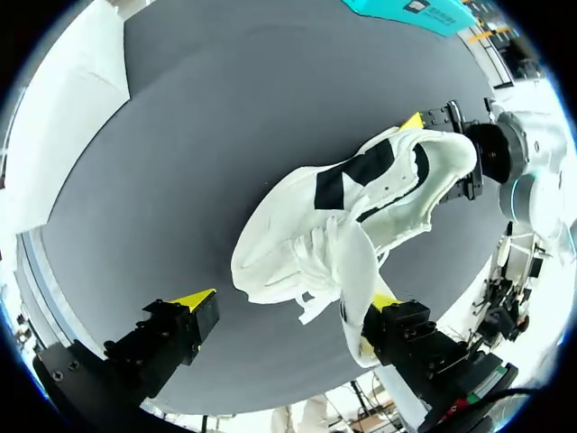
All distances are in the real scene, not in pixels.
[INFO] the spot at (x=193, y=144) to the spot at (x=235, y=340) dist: 11in
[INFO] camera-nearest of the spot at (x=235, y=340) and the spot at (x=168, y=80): The spot at (x=168, y=80)
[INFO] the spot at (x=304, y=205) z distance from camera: 7in
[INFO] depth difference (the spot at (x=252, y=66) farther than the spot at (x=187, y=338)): 5in
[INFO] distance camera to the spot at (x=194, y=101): 7in
